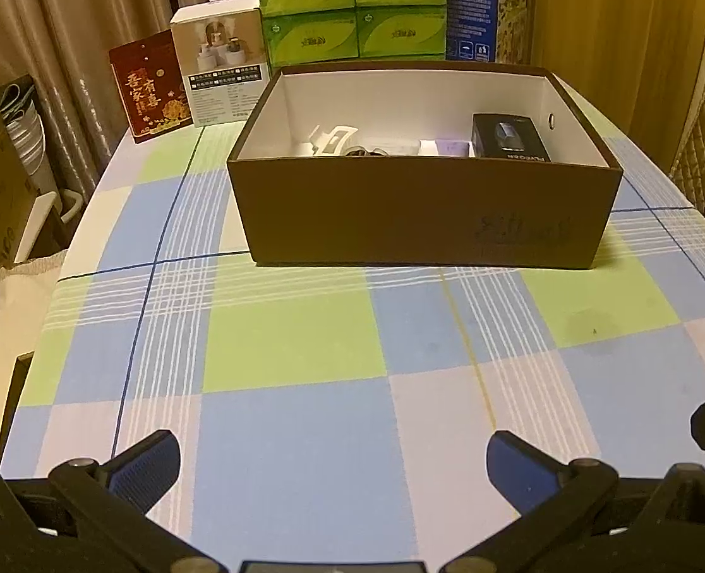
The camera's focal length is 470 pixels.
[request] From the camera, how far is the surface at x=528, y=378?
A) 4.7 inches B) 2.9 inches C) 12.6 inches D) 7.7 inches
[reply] C
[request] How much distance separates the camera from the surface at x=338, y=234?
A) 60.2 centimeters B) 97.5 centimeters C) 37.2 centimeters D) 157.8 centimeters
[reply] C
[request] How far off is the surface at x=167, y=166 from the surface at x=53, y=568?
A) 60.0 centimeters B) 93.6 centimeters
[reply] A
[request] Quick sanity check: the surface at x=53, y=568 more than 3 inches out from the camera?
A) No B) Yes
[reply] A
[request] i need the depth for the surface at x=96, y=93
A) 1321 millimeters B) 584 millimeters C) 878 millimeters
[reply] A
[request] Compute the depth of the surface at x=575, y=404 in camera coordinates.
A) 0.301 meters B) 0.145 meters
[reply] A
